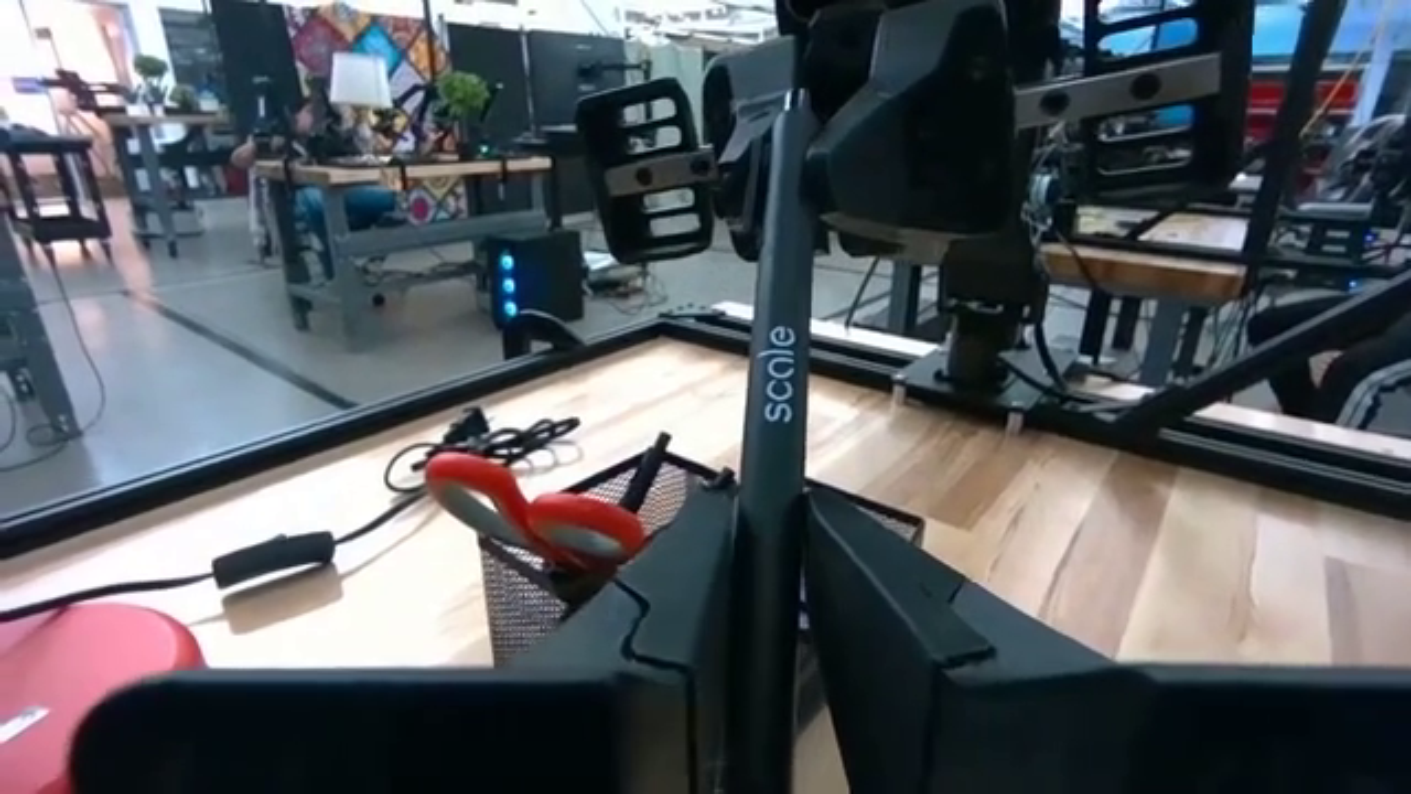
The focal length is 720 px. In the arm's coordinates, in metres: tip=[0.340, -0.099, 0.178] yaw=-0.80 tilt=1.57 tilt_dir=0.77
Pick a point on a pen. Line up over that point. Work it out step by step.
Pen: at (768, 376)
Going straight down, the gripper lands at: (776, 527)
Error right in the image ≈ -0.002 m
Error up in the image ≈ 0.010 m
Image right, in the arm's axes = (cos(yaw), sin(yaw)) = (cos(-0.80), sin(-0.80)) = (0.697, -0.717)
Image up, in the arm's axes = (-sin(yaw), cos(yaw)) = (0.717, 0.697)
Move = error right · image right + error up · image up = -0.002 · (0.697, -0.717) + 0.010 · (0.717, 0.697) = (0.006, 0.008) m
Goal = tip + move = (0.340, -0.099) + (0.006, 0.008) = (0.346, -0.091) m
Distance to move = √(0.006² + 0.008²) = 0.010 m
Lined up before the move (within 0.02 m)? 0.010 < 0.02, so yes
